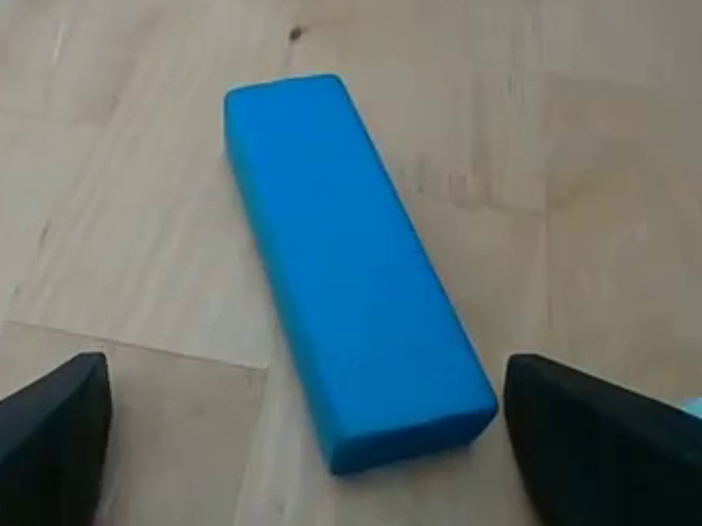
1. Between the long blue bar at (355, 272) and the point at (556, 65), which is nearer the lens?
It's the long blue bar at (355, 272).
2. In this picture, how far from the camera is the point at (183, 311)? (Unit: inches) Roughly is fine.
5 in.
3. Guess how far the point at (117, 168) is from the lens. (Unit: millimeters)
The camera is 135 mm from the point at (117, 168).
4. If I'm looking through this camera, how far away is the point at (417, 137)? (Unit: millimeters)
Maybe 150 mm.
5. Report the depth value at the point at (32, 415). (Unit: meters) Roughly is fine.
The point at (32, 415) sits about 0.08 m away.
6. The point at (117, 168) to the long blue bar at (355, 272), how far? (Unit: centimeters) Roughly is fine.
Somewhere around 6 cm.
